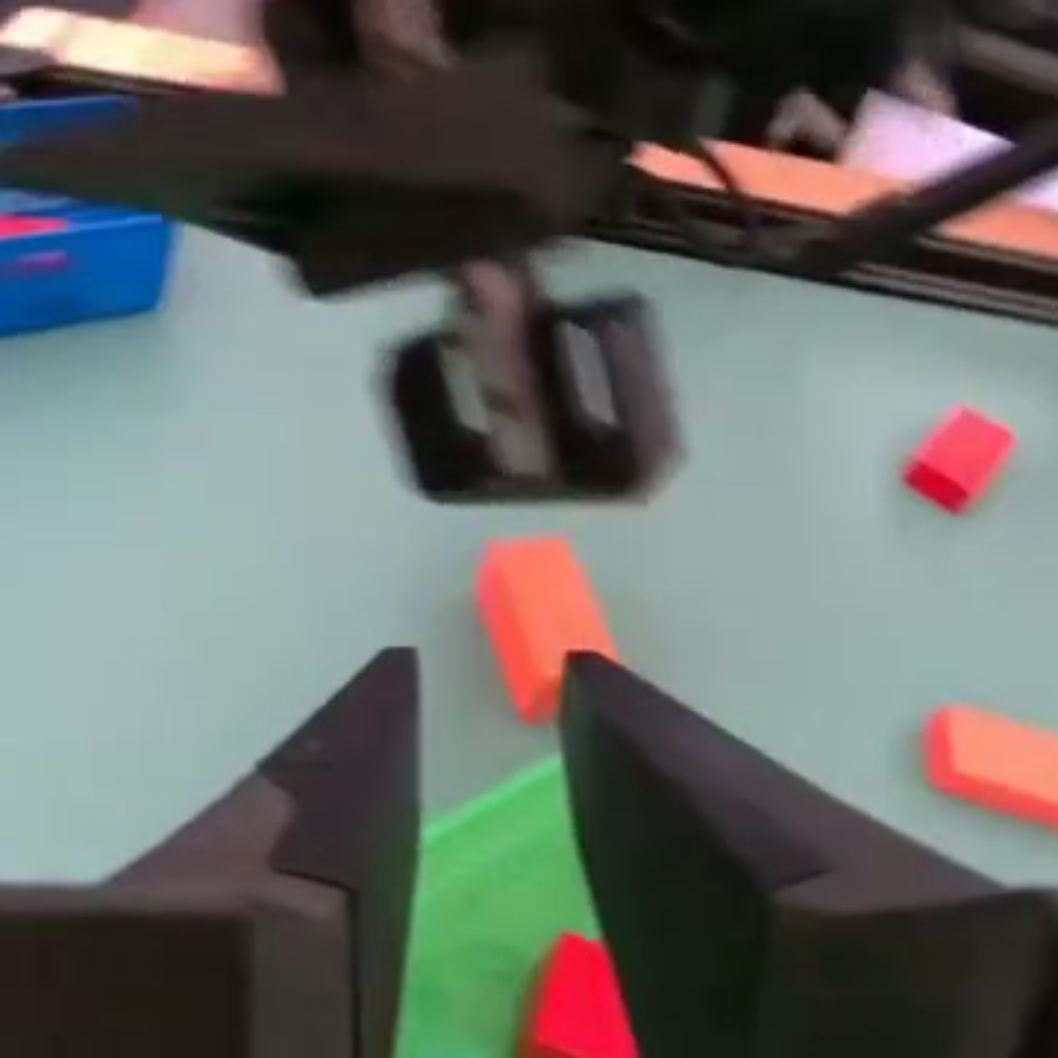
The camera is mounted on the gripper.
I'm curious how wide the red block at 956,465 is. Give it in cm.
Around 3.2 cm across.
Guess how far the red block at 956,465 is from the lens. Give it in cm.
Approximately 43.9 cm.
